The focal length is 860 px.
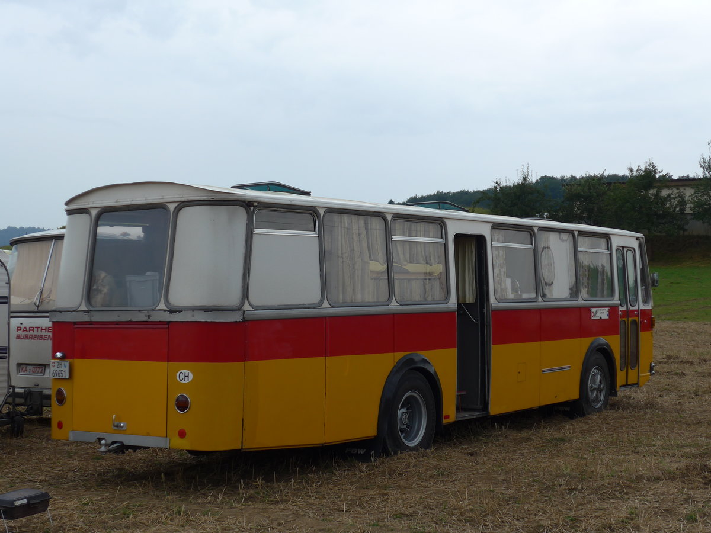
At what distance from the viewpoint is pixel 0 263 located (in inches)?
366

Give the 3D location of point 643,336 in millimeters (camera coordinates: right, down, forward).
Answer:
(4491, 1096, 13438)

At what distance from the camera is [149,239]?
293 inches

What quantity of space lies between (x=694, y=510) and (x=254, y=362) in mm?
3554

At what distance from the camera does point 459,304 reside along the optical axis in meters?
10.3

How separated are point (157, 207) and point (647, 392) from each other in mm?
9593

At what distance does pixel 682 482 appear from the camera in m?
7.27

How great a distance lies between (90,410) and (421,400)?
3.33 meters

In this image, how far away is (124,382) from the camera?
738cm

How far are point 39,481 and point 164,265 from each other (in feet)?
7.87

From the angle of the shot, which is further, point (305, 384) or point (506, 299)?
point (506, 299)

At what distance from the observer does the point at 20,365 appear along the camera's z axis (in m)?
10.8

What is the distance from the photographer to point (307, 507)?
262 inches

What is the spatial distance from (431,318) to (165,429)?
320 cm

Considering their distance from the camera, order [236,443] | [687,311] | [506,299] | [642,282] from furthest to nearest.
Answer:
[687,311] > [642,282] > [506,299] > [236,443]

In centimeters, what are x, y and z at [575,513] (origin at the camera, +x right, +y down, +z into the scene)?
(162, 182, 635)

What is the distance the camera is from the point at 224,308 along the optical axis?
6.98 meters

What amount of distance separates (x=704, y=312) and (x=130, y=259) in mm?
30620

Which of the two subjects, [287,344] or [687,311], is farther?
[687,311]

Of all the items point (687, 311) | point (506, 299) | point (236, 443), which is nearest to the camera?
point (236, 443)

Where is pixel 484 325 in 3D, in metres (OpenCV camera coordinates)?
(1.51, 0.69, 10.05)

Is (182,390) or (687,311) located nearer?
(182,390)

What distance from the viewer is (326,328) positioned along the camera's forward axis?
303 inches
